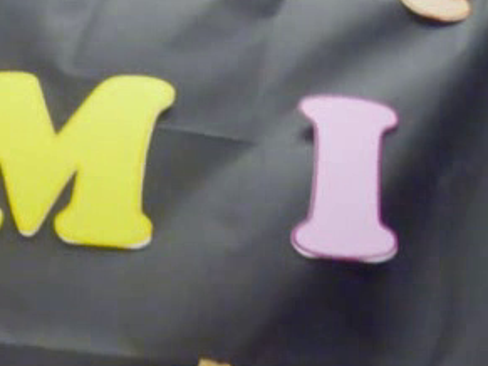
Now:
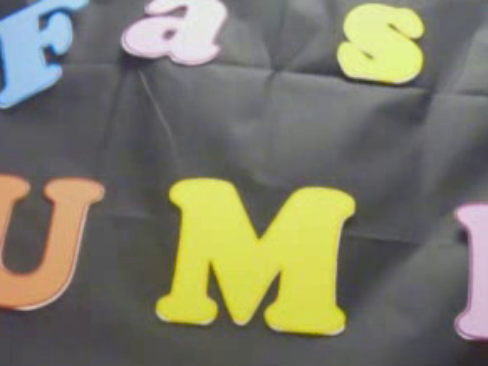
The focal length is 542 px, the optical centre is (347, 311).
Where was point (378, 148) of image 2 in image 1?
[214, 38]
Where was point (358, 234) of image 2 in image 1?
[175, 128]
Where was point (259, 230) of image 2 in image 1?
[57, 125]
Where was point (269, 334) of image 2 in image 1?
[60, 248]
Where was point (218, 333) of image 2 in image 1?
[3, 246]
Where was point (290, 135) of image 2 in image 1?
[113, 26]
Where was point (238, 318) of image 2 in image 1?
[25, 227]
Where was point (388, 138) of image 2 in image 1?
[228, 29]
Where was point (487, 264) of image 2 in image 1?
[336, 165]
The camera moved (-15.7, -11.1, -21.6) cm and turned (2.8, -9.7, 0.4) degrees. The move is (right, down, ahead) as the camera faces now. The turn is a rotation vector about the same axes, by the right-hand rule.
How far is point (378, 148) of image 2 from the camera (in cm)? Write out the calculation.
In image 1: (214, 38)
Lens distortion: too large to triangulate
Depth ~ 106.2 cm
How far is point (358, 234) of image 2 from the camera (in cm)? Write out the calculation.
In image 1: (175, 128)
Lens distortion: too large to triangulate
Depth ~ 103.1 cm
